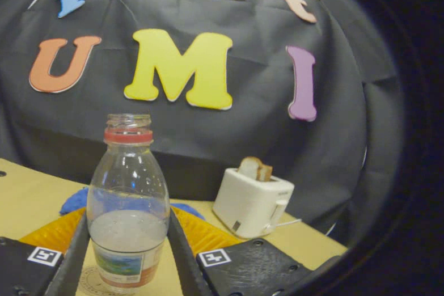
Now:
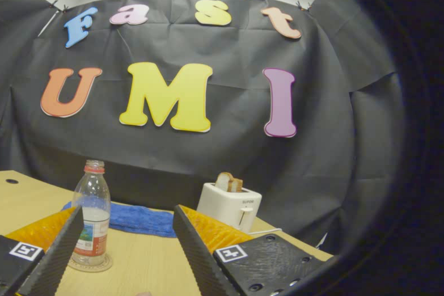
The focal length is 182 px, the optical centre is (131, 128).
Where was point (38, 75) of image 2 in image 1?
[26, 48]
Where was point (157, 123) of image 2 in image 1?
[171, 97]
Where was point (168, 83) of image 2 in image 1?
[182, 52]
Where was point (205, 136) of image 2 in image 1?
[225, 115]
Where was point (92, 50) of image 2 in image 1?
[90, 19]
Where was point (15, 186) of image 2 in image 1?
[2, 179]
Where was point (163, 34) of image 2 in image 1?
[172, 3]
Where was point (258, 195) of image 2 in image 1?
[291, 186]
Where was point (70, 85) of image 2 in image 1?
[64, 56]
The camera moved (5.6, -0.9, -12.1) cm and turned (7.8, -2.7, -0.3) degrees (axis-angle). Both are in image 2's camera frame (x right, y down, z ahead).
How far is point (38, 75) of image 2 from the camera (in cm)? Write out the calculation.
Match in image 1: (26, 48)
Lens distortion: too large to triangulate
Estimated depth ≈ 103.5 cm
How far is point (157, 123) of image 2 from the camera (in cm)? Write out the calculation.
Match in image 1: (171, 97)
Lens distortion: too large to triangulate
Estimated depth ≈ 70.8 cm
